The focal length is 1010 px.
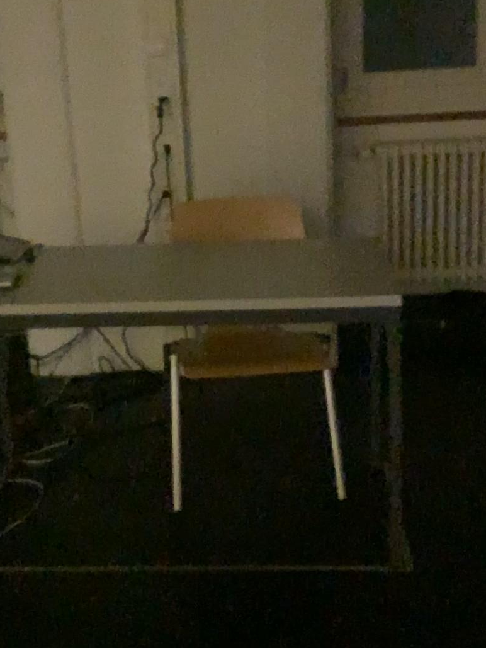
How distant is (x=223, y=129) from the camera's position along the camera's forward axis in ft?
12.2

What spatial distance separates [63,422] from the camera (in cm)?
358

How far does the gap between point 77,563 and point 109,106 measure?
175cm

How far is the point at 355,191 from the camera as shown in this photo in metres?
4.28

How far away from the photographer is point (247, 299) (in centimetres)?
251

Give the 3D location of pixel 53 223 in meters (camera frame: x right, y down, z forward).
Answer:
(-0.72, -0.38, 3.78)

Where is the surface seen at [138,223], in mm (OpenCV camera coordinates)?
(-392, -374, 3761)

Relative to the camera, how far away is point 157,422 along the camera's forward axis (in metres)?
3.56

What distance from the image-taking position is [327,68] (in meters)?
3.64

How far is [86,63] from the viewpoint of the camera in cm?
364

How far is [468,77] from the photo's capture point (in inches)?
163

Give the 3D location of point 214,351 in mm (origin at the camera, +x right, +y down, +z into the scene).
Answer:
(-85, 79, 2944)

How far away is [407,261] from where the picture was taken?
4.29 meters
